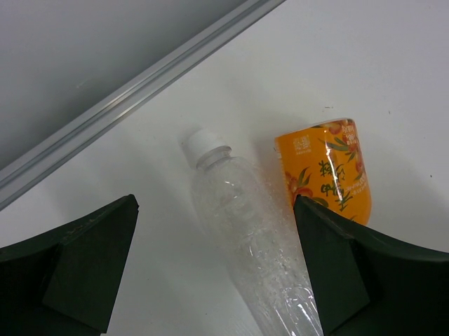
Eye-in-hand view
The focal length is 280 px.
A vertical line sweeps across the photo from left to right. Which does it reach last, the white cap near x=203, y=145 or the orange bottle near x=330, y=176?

the orange bottle

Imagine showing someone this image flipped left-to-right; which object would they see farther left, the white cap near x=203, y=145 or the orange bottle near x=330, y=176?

the orange bottle

